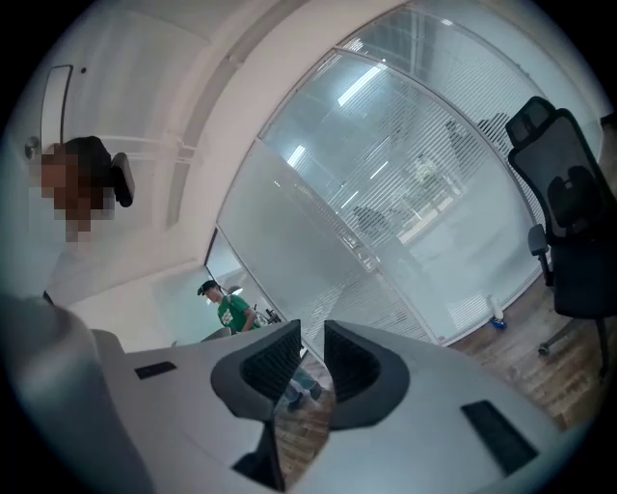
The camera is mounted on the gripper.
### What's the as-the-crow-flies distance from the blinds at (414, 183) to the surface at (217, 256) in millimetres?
2069

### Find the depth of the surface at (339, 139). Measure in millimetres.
758

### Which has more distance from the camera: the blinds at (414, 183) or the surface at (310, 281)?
surface at (310, 281)

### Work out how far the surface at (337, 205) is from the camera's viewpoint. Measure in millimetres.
870

